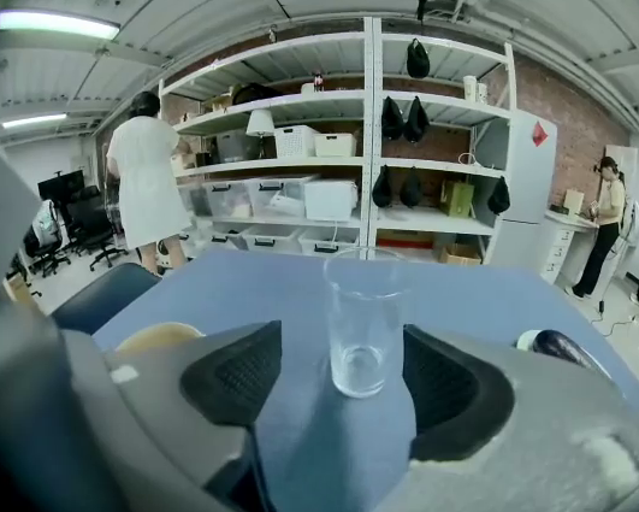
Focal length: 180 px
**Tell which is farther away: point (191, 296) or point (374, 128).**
Point (374, 128)

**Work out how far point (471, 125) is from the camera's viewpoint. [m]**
1.020 metres

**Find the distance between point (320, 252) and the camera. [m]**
1.262 metres

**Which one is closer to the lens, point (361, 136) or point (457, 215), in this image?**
Point (457, 215)

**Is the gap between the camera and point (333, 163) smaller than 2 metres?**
Yes

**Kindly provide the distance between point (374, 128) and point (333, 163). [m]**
0.333 metres

